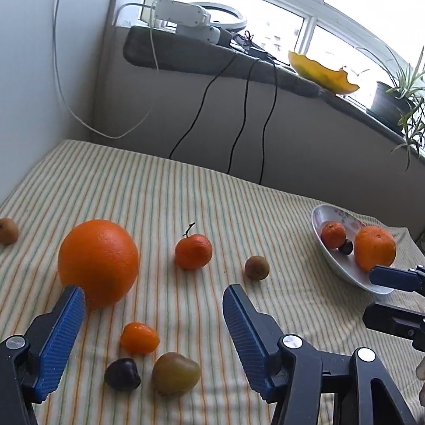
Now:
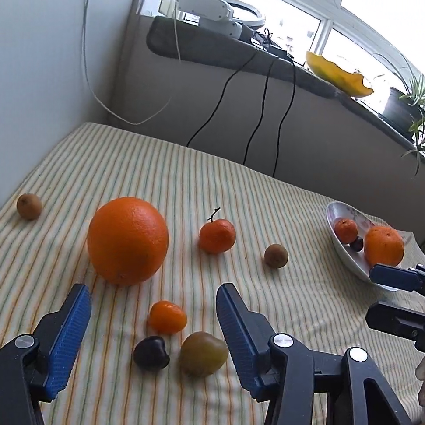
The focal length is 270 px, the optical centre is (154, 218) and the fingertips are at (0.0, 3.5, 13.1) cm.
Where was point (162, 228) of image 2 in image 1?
[130, 250]
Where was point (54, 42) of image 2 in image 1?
[23, 64]
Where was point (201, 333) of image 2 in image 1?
[172, 354]
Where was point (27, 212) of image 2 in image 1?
[4, 237]
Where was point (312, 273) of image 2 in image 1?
[297, 282]
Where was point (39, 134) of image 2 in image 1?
[14, 157]
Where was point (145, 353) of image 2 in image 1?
[116, 375]
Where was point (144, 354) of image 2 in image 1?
[115, 376]
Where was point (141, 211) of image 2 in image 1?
[107, 234]
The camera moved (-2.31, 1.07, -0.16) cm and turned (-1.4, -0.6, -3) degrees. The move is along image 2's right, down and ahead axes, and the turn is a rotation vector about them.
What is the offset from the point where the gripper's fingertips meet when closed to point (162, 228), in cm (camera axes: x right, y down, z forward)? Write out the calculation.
Match in image 1: (130, 250)
Lens distortion: small
Without the rotation = (130, 250) rotated by (1.4, 0.6, 3) degrees = (131, 242)
Disparity in x = 131 − 162 = -31 px
Pixels from centre = 131 − 154 = -23 px
Depth = (focal length × move right − pixels from centre × move ahead) ÷ disparity = (270 × (-2.31) − (-23) × (-0.16)) ÷ (-31) = (-623.7 − 3.68) ÷ (-31) = -627.38 ÷ (-31) = 20.2 cm
Right of the camera = (x − centre x) × depth ÷ focal length = (162 − 154) × 20.2 ÷ 270 = 0.6 cm
Down from the camera = (y − centre y) × depth ÷ focal length = (228 − 218) × 20.2 ÷ 270 = 0.7 cm
Offset = (right, down, depth) − fingertips = (0.6, 0.7, 20.2) − (0.0, 3.5, 13.1) = (0.6, -2.8, 7.1) cm
Is that point where the fingertips would close? no
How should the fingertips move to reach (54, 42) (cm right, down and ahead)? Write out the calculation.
Match in image 1: (23, 64)
Lens distortion: too large to triangulate
Depth by eye ≈ 22.8 cm
Right of the camera ≈ -10.6 cm
Down from the camera ≈ -18.8 cm
Offset = (right, down, depth) − fingertips = (-10.6, -18.8, 22.8) − (0.0, 3.5, 13.1) = (-10.6, -22.3, 9.7) cm
Is that point where the fingertips would close? no
